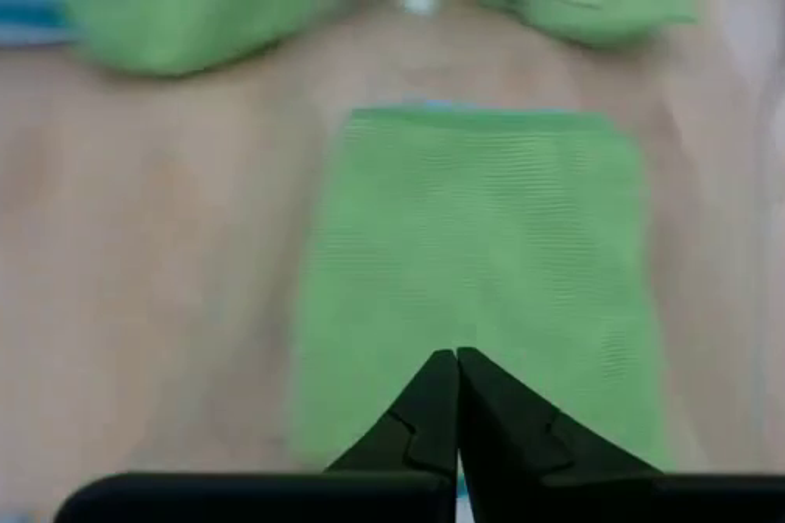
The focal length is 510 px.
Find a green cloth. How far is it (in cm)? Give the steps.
Position in the image: (475, 251)
Endpoints: (301, 287), (645, 287)
Span in pixels = 645 - 301 = 344 px
Actual span: about 13.0 cm
Distance from the camera = focal length * actual span / span in pixels = 510 * 13.0 / 344 = 19.3 cm
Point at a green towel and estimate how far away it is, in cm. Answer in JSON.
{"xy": [168, 38], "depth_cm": 26.1}
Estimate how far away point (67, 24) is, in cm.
26.4
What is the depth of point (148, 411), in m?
0.223
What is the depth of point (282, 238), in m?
0.248
